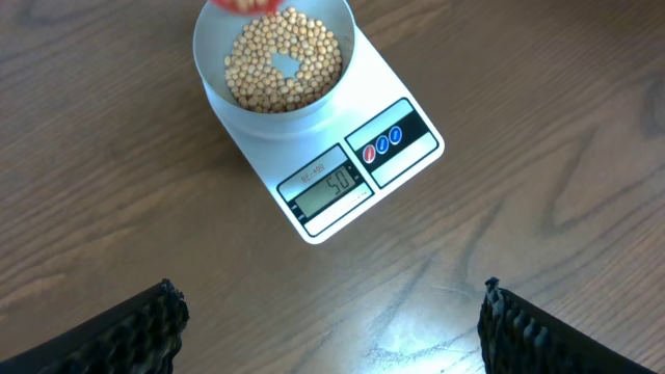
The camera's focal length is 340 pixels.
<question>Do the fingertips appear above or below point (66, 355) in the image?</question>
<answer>In the image, the fingertips are above point (66, 355).</answer>
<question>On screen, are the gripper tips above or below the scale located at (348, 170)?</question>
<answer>In the picture, the gripper tips are below the scale located at (348, 170).</answer>
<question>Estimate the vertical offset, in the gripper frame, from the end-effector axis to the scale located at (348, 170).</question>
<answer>Shift 45 mm down.</answer>
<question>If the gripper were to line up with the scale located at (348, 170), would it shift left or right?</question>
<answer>That's right.</answer>
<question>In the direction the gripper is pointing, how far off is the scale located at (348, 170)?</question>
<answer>201 mm more.</answer>
